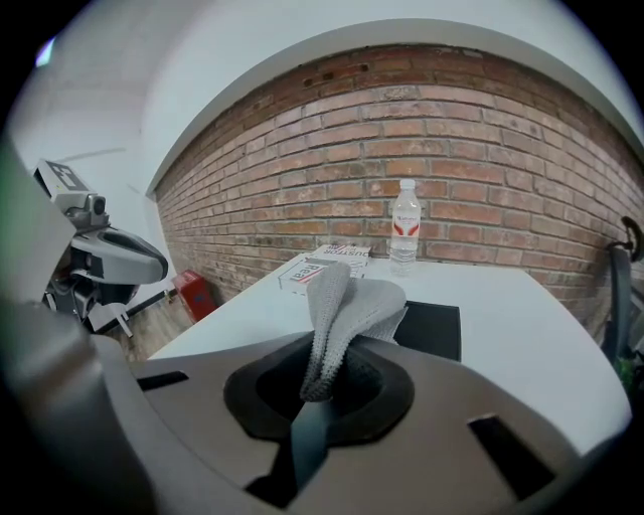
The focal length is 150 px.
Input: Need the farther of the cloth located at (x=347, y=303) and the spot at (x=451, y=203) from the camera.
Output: the spot at (x=451, y=203)
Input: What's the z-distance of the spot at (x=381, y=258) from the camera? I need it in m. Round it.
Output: 0.48m
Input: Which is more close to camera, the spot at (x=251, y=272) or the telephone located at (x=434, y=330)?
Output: the telephone located at (x=434, y=330)
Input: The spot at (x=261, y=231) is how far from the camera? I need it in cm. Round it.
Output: 66cm
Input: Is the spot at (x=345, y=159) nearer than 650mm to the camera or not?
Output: yes
